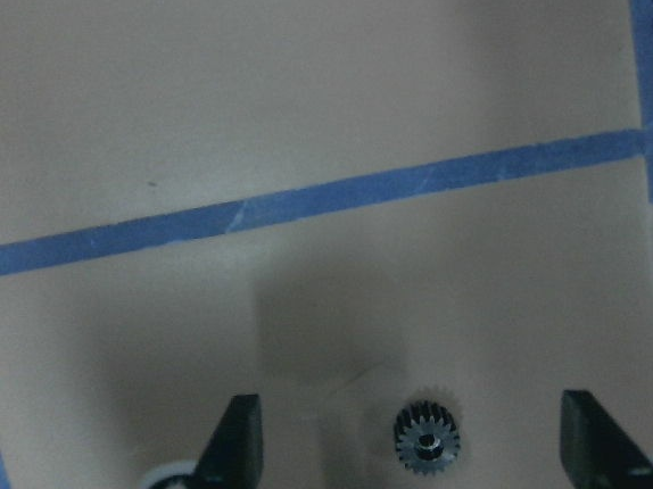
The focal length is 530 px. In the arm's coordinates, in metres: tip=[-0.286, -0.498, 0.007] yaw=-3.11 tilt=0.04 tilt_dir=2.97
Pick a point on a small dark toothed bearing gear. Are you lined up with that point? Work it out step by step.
Small dark toothed bearing gear: at (426, 439)
Where the gripper would land: (401, 377)
Gap right in the picture ≈ 0.007 m
Gap up in the picture ≈ -0.021 m
Picture right, in the arm's axes = (cos(yaw), sin(yaw)) = (cos(-3.11), sin(-3.11)) = (-1.000, -0.032)
Picture up, in the arm's axes = (-sin(yaw), cos(yaw)) = (0.032, -1.000)
Move = gap right × picture right + gap up × picture up = 0.007 × (-1.000, -0.032) + (-0.021) × (0.032, -1.000) = (-0.008, 0.021) m
Goal = tip + move = (-0.286, -0.498) + (-0.008, 0.021) = (-0.294, -0.477) m
Length of the move = √((-0.008)² + 0.021²) = 0.022 m
Lined up (within 0.02 m)? 0.022 ≥ 0.02, so no
